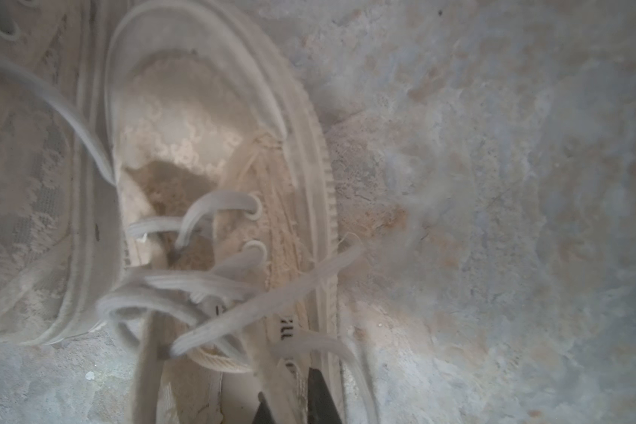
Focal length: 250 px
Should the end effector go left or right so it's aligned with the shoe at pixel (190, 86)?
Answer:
Left, no doubt.
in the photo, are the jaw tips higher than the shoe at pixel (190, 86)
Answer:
No.
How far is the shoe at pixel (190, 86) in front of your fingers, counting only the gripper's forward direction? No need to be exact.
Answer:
About 6cm along the axis.
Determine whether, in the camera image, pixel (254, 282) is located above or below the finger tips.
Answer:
Pixel (254, 282) appears above the finger tips in the camera image.
